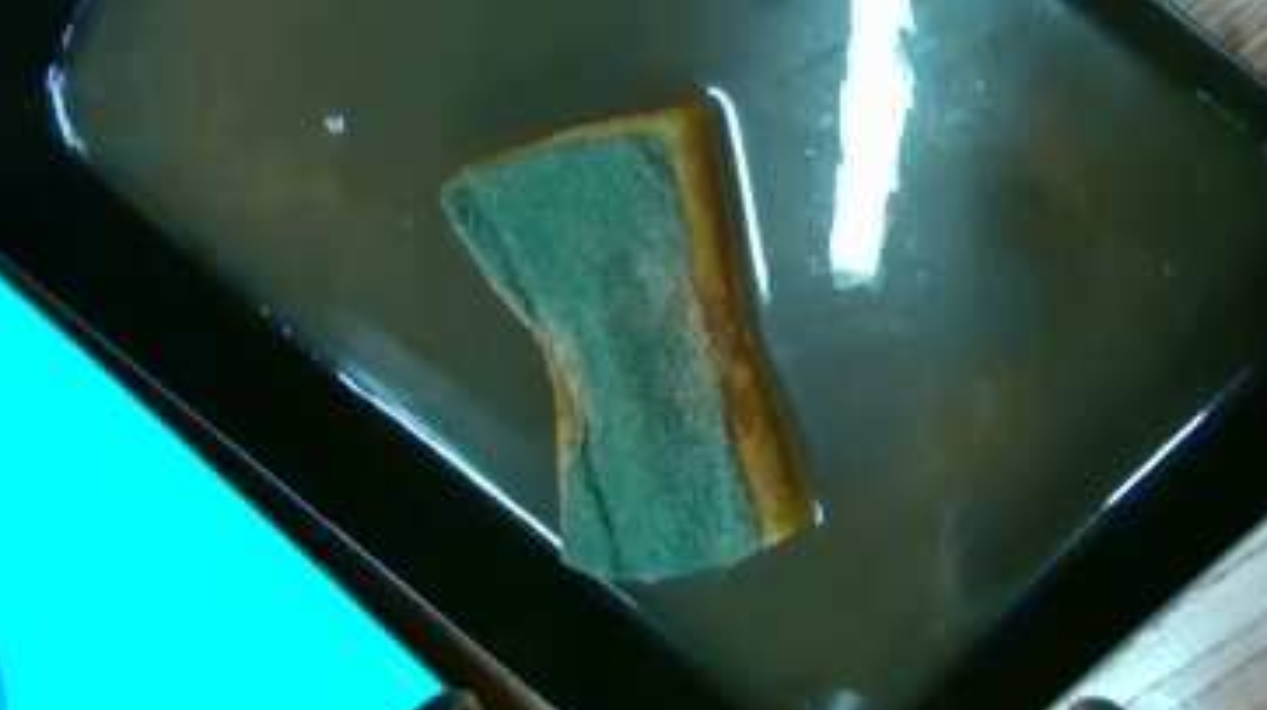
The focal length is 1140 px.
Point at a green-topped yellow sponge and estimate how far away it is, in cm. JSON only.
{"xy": [593, 222], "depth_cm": 22.5}
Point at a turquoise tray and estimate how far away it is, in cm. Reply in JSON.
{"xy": [190, 676], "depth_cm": 32.5}
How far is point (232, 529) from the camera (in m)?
0.305
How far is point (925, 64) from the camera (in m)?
0.224
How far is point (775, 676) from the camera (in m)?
0.274
